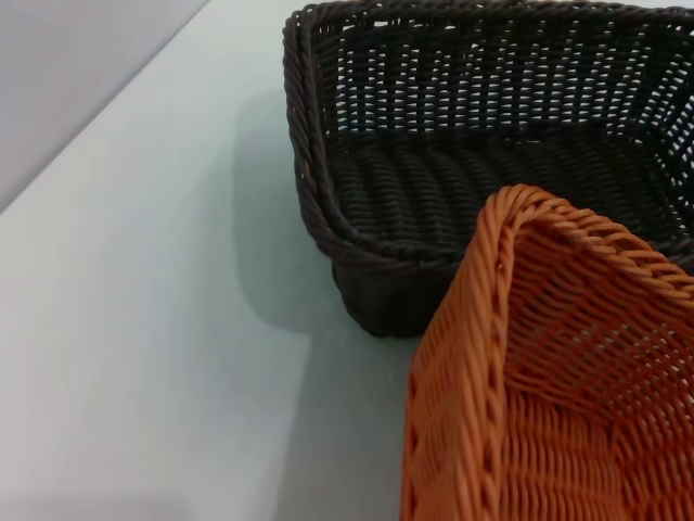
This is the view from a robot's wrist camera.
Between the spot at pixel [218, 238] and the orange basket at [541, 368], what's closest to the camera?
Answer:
Of the spot at pixel [218, 238] and the orange basket at [541, 368], the shallower in depth is the orange basket at [541, 368].
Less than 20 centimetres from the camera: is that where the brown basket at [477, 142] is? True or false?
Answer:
False.
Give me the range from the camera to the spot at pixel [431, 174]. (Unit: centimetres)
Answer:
Seen from the camera, the spot at pixel [431, 174] lies at a depth of 46.6 centimetres.
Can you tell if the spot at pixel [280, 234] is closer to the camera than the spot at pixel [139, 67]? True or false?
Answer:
True.
